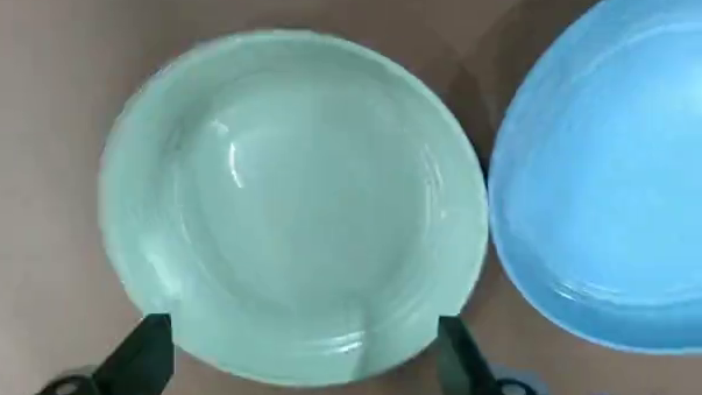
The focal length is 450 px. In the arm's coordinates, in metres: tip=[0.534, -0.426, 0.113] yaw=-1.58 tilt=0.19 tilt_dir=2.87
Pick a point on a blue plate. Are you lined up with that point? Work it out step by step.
Blue plate: at (609, 181)
Where the gripper would land: (330, 203)
Offset right in the image ≈ 0.154 m
Offset up in the image ≈ 0.017 m
Image right, in the arm's axes = (cos(yaw), sin(yaw)) = (cos(-1.58), sin(-1.58)) = (-0.009, -1.000)
Image up, in the arm's axes = (-sin(yaw), cos(yaw)) = (1.000, -0.009)
Move = offset right * image right + offset up * image up = 0.154 * (-0.009, -1.000) + 0.017 * (1.000, -0.009) = (0.016, -0.154) m
Target = tip + move = (0.534, -0.426) + (0.016, -0.154) = (0.550, -0.580) m
Distance to move = sqrt(0.016^2 + (-0.154)^2) = 0.155 m
Lined up (within 0.02 m)? 0.155 >= 0.02, so no
